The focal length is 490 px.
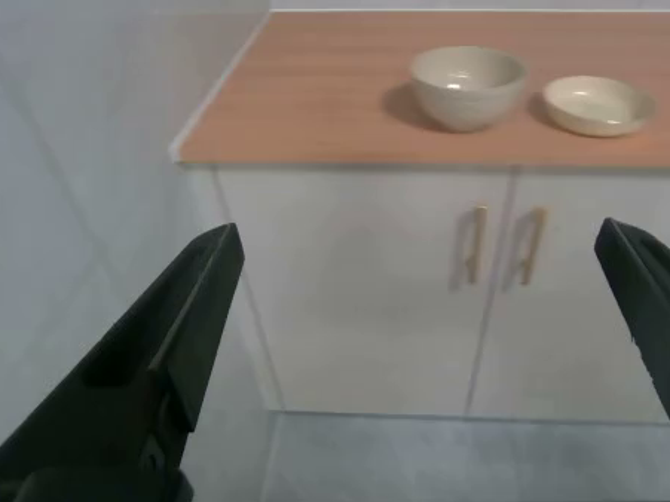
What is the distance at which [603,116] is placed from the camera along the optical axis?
0.610 m

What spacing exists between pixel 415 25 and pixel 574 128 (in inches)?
17.53

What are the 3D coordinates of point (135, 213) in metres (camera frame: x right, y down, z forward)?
(-0.210, -0.040, 0.541)

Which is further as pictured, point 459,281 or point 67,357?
point 459,281

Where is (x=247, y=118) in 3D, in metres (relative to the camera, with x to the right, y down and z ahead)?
(-0.112, -0.174, 0.648)

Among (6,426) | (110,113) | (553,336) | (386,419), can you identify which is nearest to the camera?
(6,426)

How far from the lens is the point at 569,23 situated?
889mm

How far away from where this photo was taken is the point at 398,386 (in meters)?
0.944

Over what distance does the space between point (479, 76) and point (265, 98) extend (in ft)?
0.961

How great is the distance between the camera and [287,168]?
0.614 m

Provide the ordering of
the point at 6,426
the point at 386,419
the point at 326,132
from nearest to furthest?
the point at 6,426, the point at 326,132, the point at 386,419

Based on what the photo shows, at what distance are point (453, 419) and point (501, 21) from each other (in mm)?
855

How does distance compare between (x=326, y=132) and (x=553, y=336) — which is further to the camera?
(x=553, y=336)

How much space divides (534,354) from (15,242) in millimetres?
760

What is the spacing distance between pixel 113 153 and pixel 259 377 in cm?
57.0

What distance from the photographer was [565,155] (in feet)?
1.798

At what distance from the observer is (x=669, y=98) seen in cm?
65.0

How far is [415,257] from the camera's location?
2.311ft

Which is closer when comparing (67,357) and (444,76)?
(67,357)

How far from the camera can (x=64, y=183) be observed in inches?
17.01

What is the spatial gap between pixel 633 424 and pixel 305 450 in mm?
751

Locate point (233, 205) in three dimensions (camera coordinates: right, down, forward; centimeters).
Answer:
(-13.1, -6.0, 66.0)

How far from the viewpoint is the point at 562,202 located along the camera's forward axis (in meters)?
0.607
